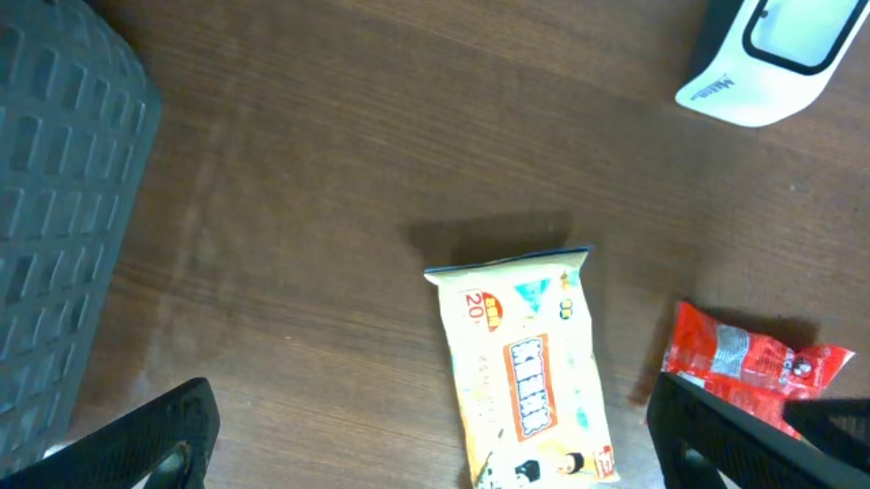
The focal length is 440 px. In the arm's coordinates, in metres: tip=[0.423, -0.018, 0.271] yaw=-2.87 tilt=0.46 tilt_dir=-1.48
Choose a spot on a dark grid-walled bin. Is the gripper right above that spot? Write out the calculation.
Dark grid-walled bin: pixel (79, 99)
Where the gripper would land: (405, 282)
Offset right in the picture ≈ -0.180 m
Offset up in the picture ≈ 0.109 m
Picture right, in the arm's axes = (cos(yaw), sin(yaw)) = (cos(-2.87), sin(-2.87)) = (-0.963, -0.268)
Picture up, in the arm's axes = (-sin(yaw), cos(yaw)) = (0.268, -0.963)
Move = offset right * picture right + offset up * picture up = -0.180 * (-0.963, -0.268) + 0.109 * (0.268, -0.963) = (0.203, -0.057) m
Target = tip + move = (0.423, -0.018) + (0.203, -0.057) = (0.626, -0.075) m
Length of the move = sqrt(0.203^2 + (-0.057)^2) = 0.211 m
Lined up (within 0.02 m)? 0.211 >= 0.02, so no
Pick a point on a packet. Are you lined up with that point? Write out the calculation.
Packet: pixel (514, 311)
Where the gripper would land: (405, 282)
Offset right in the picture ≈ 0.083 m
Offset up in the picture ≈ -0.019 m
Picture right, in the arm's axes = (cos(yaw), sin(yaw)) = (cos(-2.87), sin(-2.87)) = (-0.963, -0.268)
Picture up, in the arm's axes = (-sin(yaw), cos(yaw)) = (0.268, -0.963)
Move = offset right * picture right + offset up * picture up = 0.083 * (-0.963, -0.268) + (-0.019) * (0.268, -0.963) = (-0.085, -0.004) m
Target = tip + move = (0.423, -0.018) + (-0.085, -0.004) = (0.338, -0.022) m
Length of the move = sqrt((-0.085)^2 + (-0.004)^2) = 0.085 m
Lined up (within 0.02 m)? 0.085 >= 0.02, so no
